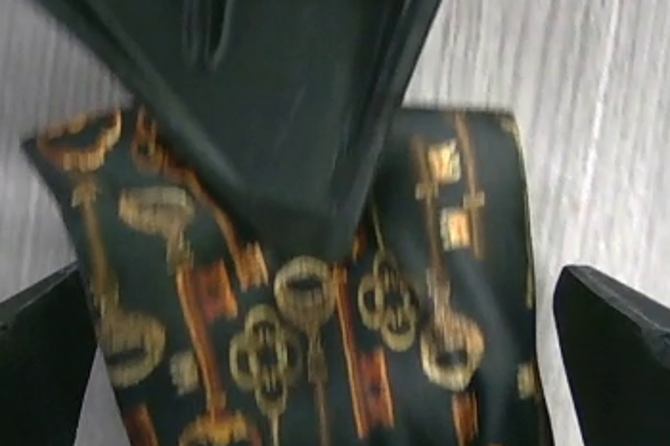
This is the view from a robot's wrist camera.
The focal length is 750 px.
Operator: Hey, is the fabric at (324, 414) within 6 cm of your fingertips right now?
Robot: Yep.
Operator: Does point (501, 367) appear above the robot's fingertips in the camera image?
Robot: Nope.
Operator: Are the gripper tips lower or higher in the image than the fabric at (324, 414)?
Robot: Higher.
